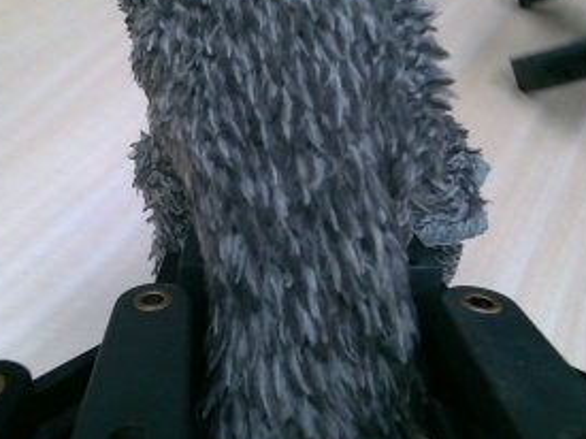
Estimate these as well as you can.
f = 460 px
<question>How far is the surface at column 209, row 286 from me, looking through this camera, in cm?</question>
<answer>Around 7.7 centimeters.</answer>
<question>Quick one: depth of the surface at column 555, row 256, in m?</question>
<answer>Looks like 0.241 meters.</answer>
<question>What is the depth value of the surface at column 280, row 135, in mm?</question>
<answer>It's about 73 millimeters away.</answer>
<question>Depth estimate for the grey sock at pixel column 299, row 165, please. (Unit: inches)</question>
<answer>Roughly 2.9 inches.</answer>
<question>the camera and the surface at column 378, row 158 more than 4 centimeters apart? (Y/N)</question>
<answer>Y</answer>
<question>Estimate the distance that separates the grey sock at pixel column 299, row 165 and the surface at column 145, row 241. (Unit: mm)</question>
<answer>Around 145 millimeters, point to point.</answer>
